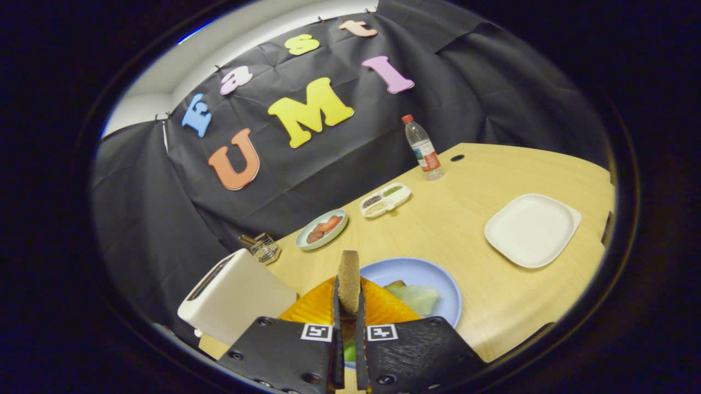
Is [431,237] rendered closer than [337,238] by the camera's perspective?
Yes

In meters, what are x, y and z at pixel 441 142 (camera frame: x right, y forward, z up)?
(0.449, 0.795, 0.346)

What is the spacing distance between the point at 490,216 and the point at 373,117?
717 millimetres

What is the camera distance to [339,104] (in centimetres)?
73.2

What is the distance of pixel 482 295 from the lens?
137 millimetres

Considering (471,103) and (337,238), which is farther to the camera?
(471,103)

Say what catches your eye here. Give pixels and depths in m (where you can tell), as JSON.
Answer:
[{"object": "bread slice", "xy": [348, 280], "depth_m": 0.118}, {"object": "white plate", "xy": [532, 230]}, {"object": "small dish", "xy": [306, 241]}, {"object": "greens", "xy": [417, 296], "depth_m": 0.169}, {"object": "bottle", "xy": [421, 145], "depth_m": 0.470}, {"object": "divided tray", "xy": [402, 191], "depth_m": 0.559}]

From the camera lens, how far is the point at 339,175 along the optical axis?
0.833m

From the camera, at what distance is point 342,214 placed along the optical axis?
0.633 m

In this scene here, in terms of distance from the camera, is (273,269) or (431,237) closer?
(431,237)

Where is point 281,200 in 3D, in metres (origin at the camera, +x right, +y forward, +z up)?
(-0.382, 0.852, 0.002)

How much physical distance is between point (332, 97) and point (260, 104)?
39.3 centimetres

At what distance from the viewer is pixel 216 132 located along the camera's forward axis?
71.0cm

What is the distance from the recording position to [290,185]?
0.835 meters

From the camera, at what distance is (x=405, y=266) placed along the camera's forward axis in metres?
0.242

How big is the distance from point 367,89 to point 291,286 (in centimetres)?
96.2

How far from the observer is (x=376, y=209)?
54.3 centimetres

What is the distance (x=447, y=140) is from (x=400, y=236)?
72.8cm
